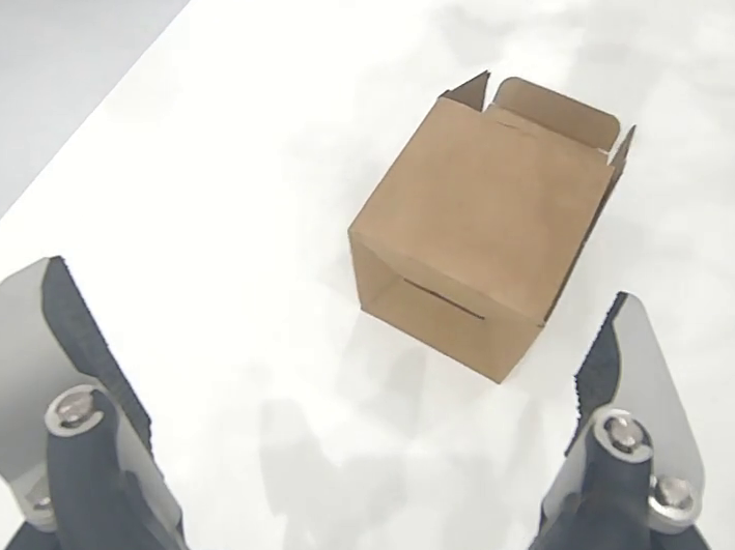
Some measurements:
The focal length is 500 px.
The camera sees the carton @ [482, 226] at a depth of 7 in.
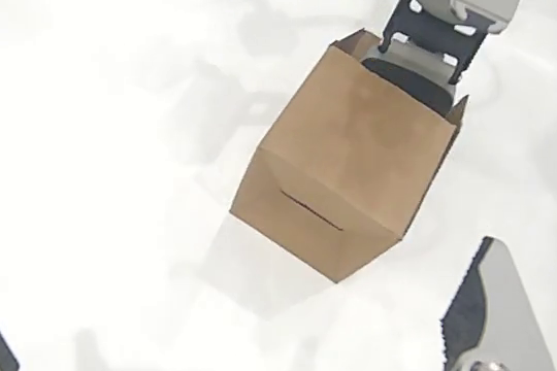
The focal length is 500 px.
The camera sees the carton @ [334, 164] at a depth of 9 in.
